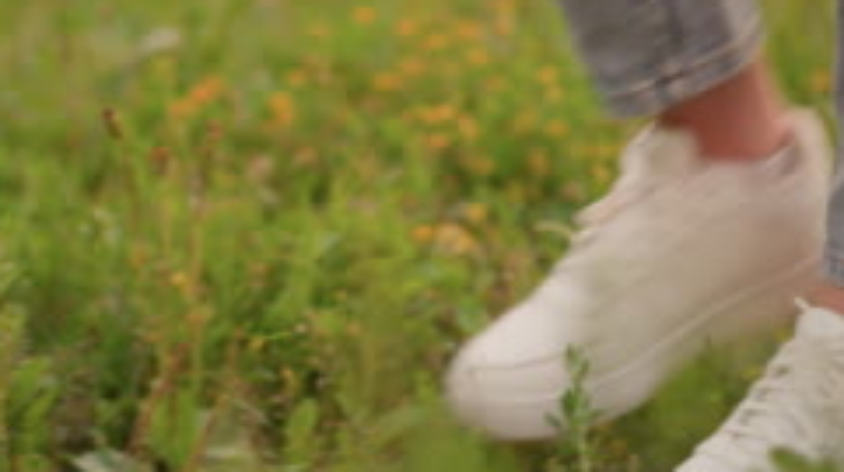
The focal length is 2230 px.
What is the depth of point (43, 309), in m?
1.45
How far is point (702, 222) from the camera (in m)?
1.35
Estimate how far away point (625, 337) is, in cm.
134.2
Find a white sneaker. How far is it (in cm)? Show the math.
Pixel: (653, 281)
Edges: (464, 417), (828, 152)
Span in pixels = √((828 - 464)² + (417 - 152)²) = 450 px
Real span ≈ 27.4 cm
Depth = focal length · real span / span in pixels = 2230 · 27.4 / 450 = 135.8 cm
